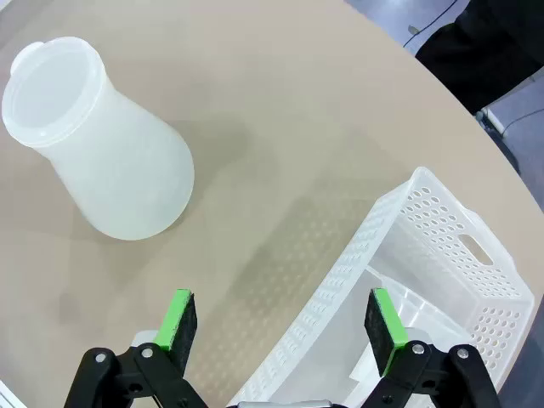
1. The tan table seen at x=298, y=102 is how far from the camera in inches? Return JSON.
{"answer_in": 11.4}
2. How far apart, point to point, are the spot at pixel x=285, y=137 and the tan table seen at x=298, y=102 in inches? Return JSON.
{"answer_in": 1.6}
3. What's the length of the vector from the spot at pixel x=406, y=274 to the spot at pixel x=196, y=223 in inches? Return JSON.
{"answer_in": 8.2}
